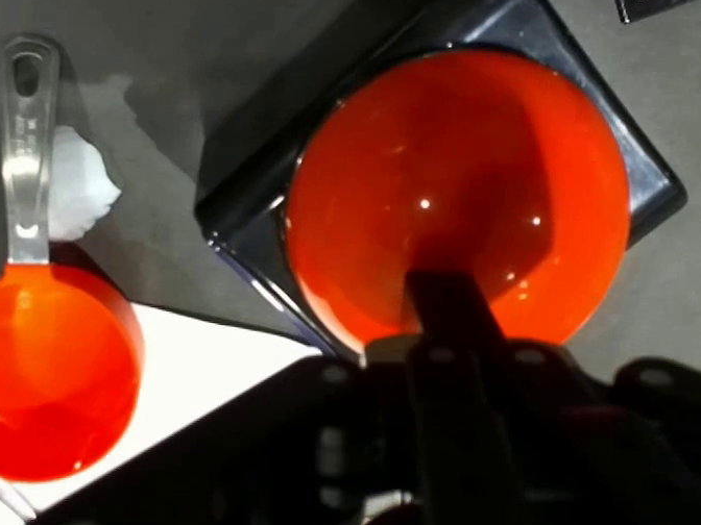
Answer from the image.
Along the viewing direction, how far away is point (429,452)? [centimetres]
9.6

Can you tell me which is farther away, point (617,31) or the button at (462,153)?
point (617,31)

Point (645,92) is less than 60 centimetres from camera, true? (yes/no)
Yes

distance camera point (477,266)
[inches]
6.9

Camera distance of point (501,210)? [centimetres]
17.5

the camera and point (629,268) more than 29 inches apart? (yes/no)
No

